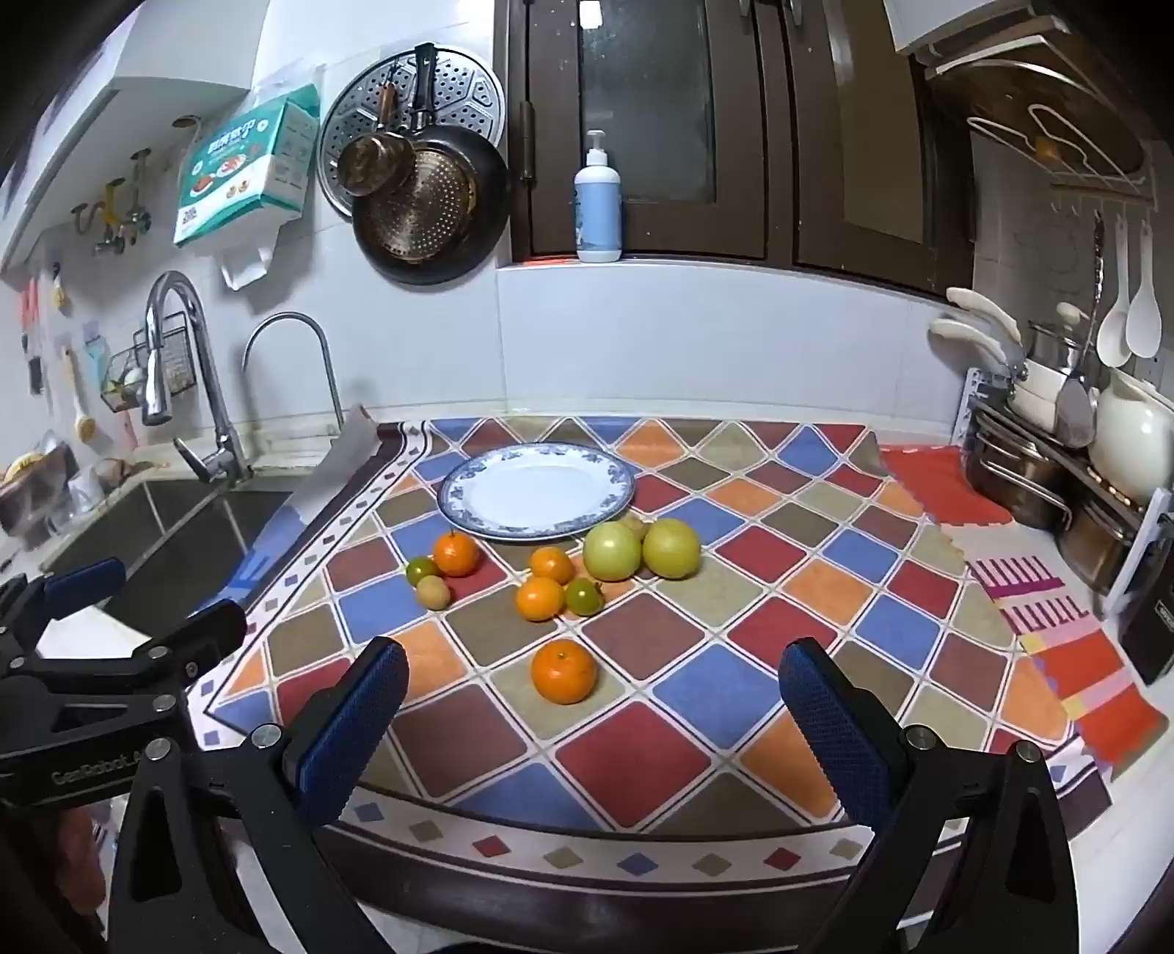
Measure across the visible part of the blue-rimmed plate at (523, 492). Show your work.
Actual size ≈ 21.8 cm
Edges: (438, 499), (634, 485)
Apparent size = √((634 − 438)² + (499 − 485)²) = 196 px
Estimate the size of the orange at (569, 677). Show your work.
Actual size ≈ 4.2 cm
Edges: (540, 648), (587, 695)
Apparent size = √((587 − 540)² + (695 − 648)²) = 66 px
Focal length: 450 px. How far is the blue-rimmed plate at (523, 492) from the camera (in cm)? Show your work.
Distance = focal length × actual size ÷ apparent size = 450 × 21.8 ÷ 196 = 50.1 cm
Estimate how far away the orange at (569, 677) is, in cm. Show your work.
Distance = focal length × actual size ÷ apparent size = 450 × 4.2 ÷ 66 = 28.6 cm
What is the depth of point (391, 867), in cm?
16.4
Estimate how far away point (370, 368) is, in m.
0.605
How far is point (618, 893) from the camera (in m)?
0.159
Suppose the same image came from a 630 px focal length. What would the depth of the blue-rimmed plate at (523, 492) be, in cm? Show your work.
Distance = focal length × actual size ÷ apparent size = 630 × 21.8 ÷ 196 = 70.1 cm
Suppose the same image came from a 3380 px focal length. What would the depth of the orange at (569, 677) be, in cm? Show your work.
Distance = focal length × actual size ÷ apparent size = 3380 × 4.2 ÷ 66 = 215.1 cm
